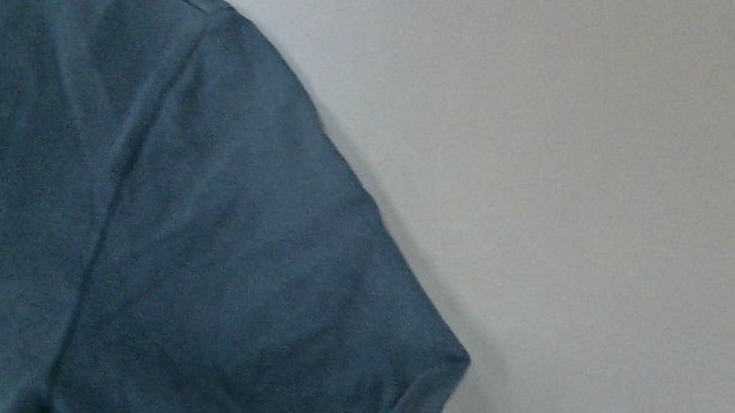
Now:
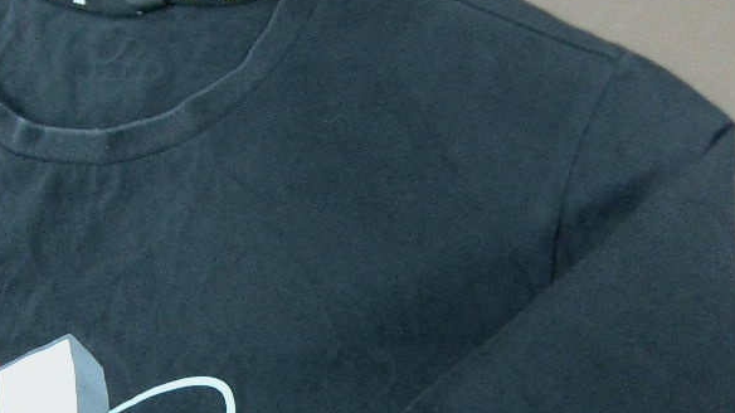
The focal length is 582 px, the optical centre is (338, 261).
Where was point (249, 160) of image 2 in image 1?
out of view
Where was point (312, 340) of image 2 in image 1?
out of view
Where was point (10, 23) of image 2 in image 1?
out of view
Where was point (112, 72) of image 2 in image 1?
out of view
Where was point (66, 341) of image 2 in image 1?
out of view
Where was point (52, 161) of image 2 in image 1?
out of view
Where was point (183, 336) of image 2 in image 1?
out of view
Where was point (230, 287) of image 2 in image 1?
out of view
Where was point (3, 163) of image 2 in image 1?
out of view
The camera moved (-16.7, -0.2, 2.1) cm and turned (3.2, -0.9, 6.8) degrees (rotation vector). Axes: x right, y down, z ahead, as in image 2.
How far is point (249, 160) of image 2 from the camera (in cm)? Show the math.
Match in image 1: out of view, so can't triangulate
Depth by eye ≈ 23.1 cm
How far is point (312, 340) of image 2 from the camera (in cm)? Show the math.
Match in image 1: out of view, so can't triangulate
Depth by eye ≈ 21.1 cm
